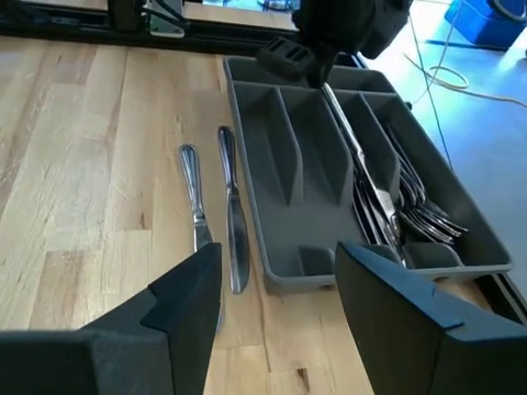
Assuming the knife handle at (225, 137) stays put, should the silver knife at (238, 237) be carried down or up in the picture to reach it? Return JSON.

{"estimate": "up"}

In the camera view, which horizontal direction from the knife handle at (225, 137) is the gripper in? Return JSON.

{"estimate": "right"}

Hey, can you tell me whether the gripper is to the left of the silver knife at (238, 237)? Return JSON.

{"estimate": false}

Would a 300 millimeters forward shift leave the gripper's fingertips beyond the silver knife at (238, 237)? Return JSON.

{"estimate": true}

